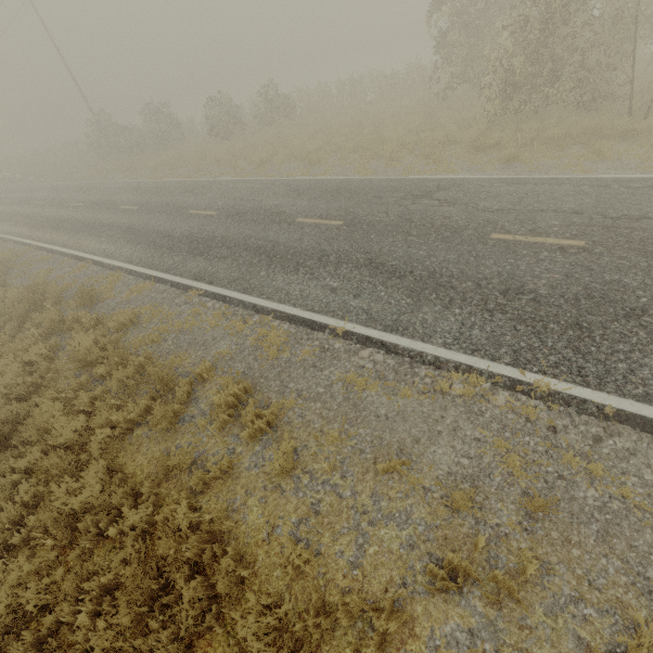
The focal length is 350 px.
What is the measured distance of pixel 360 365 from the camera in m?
6.18

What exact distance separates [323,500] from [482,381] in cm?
288

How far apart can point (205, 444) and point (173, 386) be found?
1.72 metres

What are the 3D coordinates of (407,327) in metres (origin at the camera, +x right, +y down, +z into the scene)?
(1.49, 0.02, 6.36)

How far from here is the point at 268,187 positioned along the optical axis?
47.6ft

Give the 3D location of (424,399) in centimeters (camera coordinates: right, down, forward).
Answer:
(152, 114, 532)

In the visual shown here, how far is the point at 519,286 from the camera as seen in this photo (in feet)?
20.7

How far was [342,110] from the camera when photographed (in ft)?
73.8

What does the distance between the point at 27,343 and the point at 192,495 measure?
747 cm

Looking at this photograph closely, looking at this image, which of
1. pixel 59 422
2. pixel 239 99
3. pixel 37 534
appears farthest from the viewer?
pixel 239 99

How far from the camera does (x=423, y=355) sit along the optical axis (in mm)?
5840

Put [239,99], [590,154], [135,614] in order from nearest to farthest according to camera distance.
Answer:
[135,614], [590,154], [239,99]

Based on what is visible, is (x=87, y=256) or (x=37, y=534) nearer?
(x=37, y=534)

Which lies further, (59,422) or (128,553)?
(59,422)

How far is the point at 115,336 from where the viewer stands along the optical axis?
8.59 m

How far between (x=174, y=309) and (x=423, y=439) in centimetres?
725

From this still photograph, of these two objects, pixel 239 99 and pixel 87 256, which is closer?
pixel 87 256

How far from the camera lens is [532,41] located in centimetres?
1137

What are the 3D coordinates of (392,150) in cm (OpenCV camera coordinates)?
(278, -744, 1474)

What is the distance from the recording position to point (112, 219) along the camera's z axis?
16.2 metres

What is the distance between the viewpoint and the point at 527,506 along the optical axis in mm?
3703
